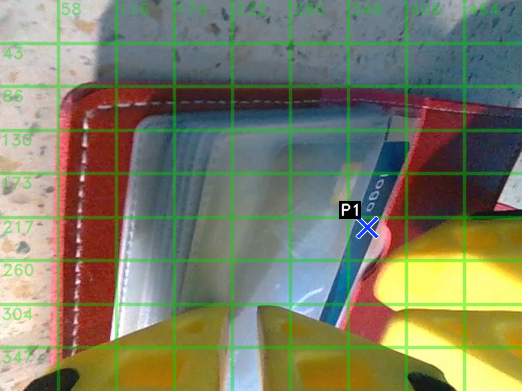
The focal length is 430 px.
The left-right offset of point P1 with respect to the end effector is 0.036 metres right.
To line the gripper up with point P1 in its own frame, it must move 0.004 metres up.
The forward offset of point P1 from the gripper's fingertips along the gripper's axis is 0.034 metres.
